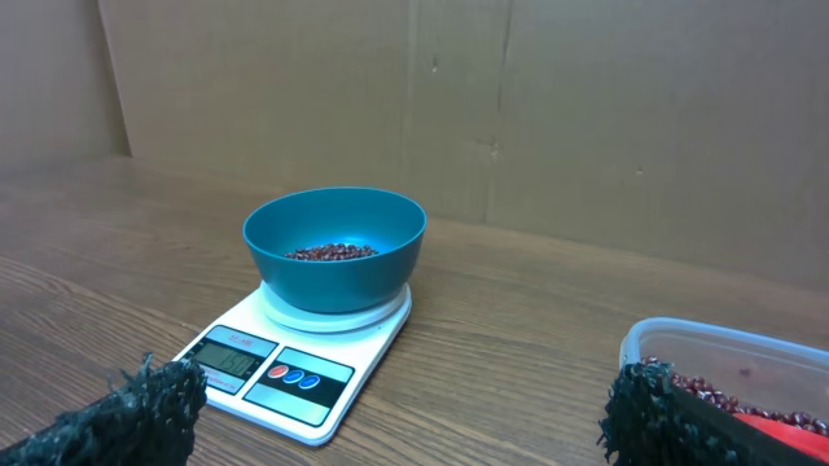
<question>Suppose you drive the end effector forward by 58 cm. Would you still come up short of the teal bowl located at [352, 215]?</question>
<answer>No</answer>
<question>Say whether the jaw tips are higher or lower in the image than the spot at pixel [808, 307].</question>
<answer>Lower</answer>
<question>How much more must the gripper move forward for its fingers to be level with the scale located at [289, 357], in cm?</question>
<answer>19.6 cm</answer>
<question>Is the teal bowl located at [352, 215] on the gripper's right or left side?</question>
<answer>Left</answer>
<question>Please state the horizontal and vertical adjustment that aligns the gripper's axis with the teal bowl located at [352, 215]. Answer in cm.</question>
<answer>Left 6.8 cm, down 10.9 cm</answer>
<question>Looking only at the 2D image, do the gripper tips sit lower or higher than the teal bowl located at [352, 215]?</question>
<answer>Lower</answer>
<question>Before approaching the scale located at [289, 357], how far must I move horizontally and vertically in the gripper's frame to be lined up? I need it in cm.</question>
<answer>Left 10.1 cm, down 16.5 cm</answer>
